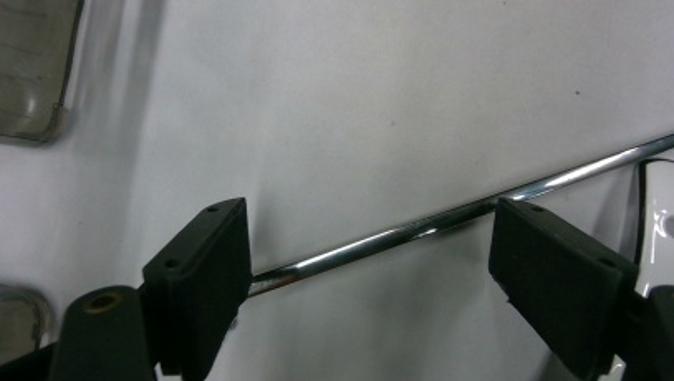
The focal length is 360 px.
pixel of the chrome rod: (454, 214)
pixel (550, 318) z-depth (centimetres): 7.2
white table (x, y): (340, 95)
